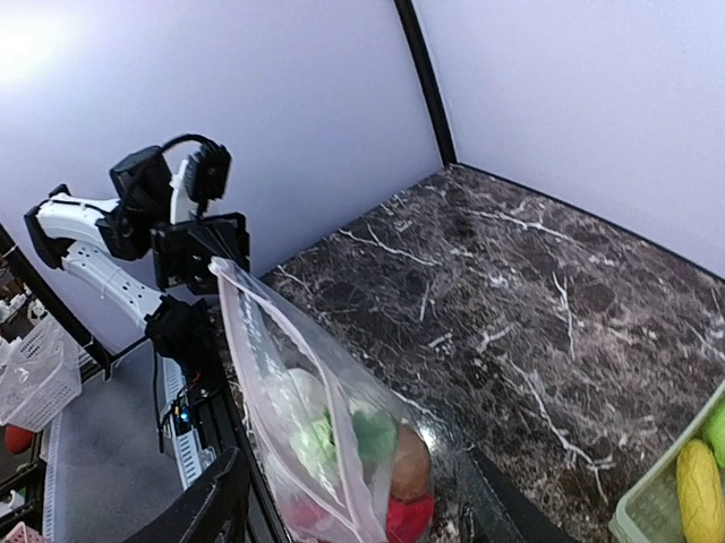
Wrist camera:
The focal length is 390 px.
Identify whether the basket at pixel (x=646, y=517) is left or right of the gripper in the image.
Options: left | right
Answer:
right
Distance from the jaw tips to the basket at pixel (x=646, y=517) along the approach axis?
Options: 0.039 metres | 0.197 metres | 0.115 metres | 0.067 metres
Answer:
0.067 metres
In the camera's picture, would you move the gripper up or down to point at the basket at pixel (x=646, y=517)?
Options: up | down
Answer:
down
